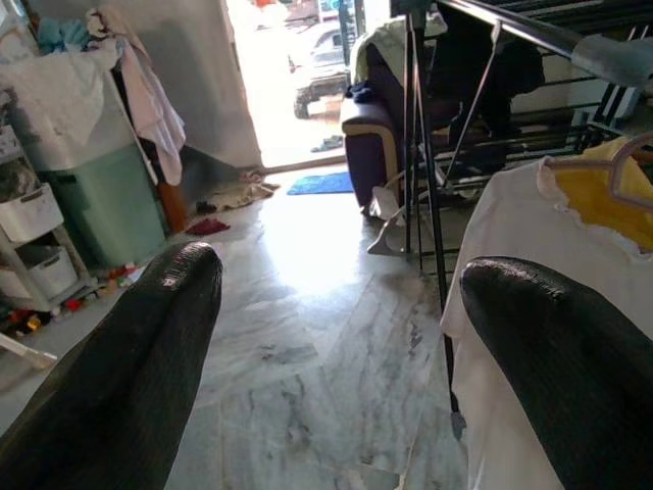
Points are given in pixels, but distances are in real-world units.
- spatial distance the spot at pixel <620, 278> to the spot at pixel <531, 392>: 32.7 cm
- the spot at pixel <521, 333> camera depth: 8.0 cm
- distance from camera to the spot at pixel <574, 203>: 37.8 cm
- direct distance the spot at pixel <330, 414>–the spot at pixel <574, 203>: 80.9 cm
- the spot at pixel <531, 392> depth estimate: 7.8 cm
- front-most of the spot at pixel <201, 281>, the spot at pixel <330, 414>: The spot at pixel <201, 281>
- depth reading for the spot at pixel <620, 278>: 33.8 cm
